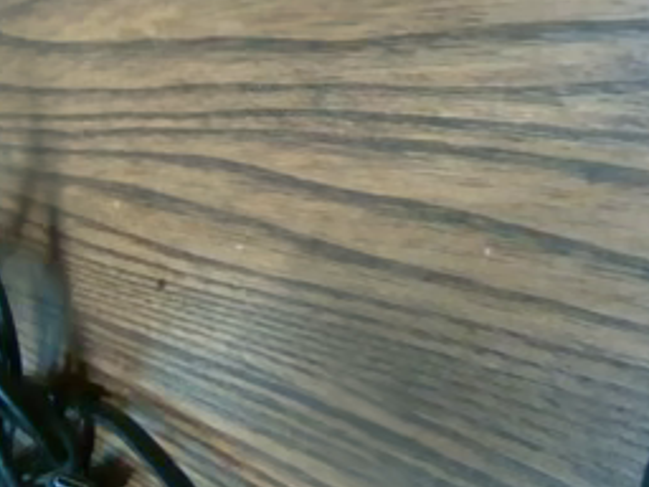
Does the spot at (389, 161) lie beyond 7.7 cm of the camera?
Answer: yep
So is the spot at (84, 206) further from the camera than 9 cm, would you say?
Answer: yep
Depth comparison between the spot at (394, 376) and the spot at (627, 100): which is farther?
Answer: spot at (394, 376)
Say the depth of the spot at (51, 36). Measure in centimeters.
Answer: 17.9
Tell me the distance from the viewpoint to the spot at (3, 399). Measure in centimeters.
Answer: 19.6
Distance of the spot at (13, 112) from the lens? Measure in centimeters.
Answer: 20.3
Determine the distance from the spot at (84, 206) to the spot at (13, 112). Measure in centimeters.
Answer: 3.7
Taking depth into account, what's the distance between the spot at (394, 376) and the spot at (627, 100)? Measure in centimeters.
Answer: 5.6
